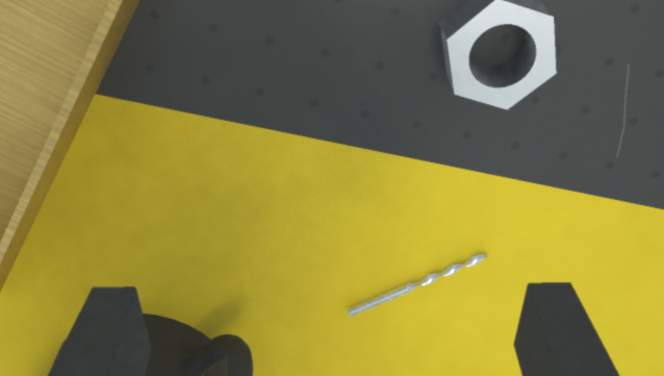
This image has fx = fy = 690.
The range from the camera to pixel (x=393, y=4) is 8.7 in.
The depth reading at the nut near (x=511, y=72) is 8.8 in.
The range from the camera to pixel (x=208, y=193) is 10.2 in.
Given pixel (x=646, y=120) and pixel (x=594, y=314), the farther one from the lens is pixel (x=594, y=314).
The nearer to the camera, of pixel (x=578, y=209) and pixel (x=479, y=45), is pixel (x=479, y=45).
